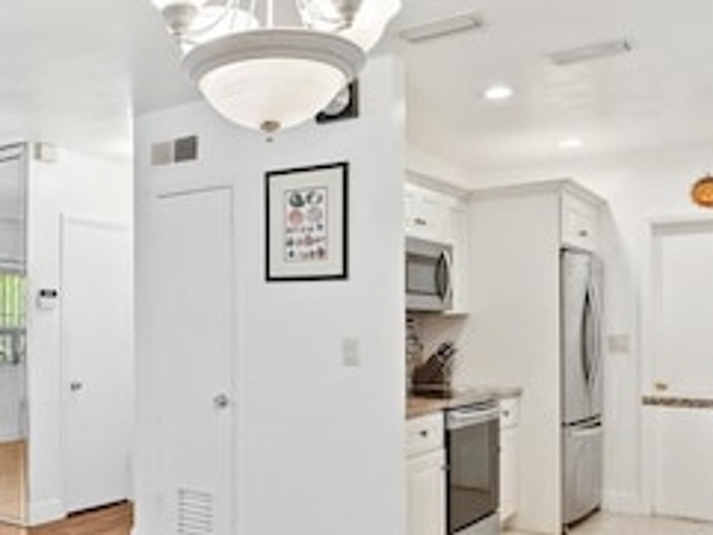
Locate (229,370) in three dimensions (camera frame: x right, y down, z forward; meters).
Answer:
(-0.70, 0.56, 4.29)

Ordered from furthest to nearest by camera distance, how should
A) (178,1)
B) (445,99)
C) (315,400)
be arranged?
(445,99)
(315,400)
(178,1)

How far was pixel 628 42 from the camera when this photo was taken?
4.06 meters

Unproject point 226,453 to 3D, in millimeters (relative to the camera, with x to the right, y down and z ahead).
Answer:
(-713, 1012, 4272)

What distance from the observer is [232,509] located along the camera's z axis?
4.23m

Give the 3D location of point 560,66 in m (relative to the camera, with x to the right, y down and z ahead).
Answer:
(0.90, -0.94, 4.33)

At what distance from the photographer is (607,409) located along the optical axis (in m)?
6.37

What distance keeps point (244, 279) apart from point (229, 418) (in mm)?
754

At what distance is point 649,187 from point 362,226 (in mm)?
3171

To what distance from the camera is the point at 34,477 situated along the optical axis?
4.96 meters

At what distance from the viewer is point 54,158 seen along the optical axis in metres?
5.20

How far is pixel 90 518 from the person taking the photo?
5.19m

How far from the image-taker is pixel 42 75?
380 cm

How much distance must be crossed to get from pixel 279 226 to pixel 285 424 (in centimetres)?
102

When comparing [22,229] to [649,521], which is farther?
[649,521]

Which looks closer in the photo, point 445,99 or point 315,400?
point 315,400

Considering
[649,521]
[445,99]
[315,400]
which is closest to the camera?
[315,400]

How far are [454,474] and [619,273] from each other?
252cm

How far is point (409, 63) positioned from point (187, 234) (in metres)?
1.44

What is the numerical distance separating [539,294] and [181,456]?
256 centimetres

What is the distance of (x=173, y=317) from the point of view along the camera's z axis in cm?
450

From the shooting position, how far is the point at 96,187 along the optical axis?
558 centimetres
